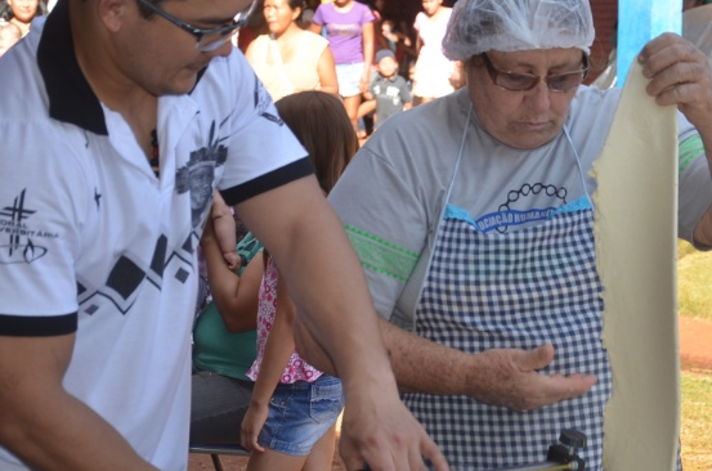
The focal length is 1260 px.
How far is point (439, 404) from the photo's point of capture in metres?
2.21

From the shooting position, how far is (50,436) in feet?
5.01

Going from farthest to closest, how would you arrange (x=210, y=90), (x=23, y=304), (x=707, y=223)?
1. (x=707, y=223)
2. (x=210, y=90)
3. (x=23, y=304)

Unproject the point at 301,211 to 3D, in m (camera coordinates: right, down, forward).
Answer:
(-0.08, -0.04, 1.90)

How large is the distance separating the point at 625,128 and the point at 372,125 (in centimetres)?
1191

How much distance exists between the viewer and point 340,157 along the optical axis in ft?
11.0

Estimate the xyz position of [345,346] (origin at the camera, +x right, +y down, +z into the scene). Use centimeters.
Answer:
(-1, 16, 182)

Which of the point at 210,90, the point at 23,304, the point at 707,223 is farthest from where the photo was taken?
the point at 707,223

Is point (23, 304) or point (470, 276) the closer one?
point (23, 304)

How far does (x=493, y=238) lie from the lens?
2.11 m

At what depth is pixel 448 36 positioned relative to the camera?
228cm

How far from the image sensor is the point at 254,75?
6.54ft

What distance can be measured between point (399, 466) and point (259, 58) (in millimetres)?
6130

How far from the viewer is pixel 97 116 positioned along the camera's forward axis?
1.61 meters

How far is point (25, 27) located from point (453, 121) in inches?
245

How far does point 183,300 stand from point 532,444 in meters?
0.69

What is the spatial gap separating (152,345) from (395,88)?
1192 cm

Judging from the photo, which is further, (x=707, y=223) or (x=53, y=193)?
(x=707, y=223)

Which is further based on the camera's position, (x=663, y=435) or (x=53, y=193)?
(x=663, y=435)

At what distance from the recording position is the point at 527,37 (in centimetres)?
212

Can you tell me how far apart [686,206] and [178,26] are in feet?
3.56

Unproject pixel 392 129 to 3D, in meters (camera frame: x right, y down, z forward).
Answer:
(0.06, -0.19, 2.23)

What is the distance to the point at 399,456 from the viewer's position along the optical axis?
1.68 metres
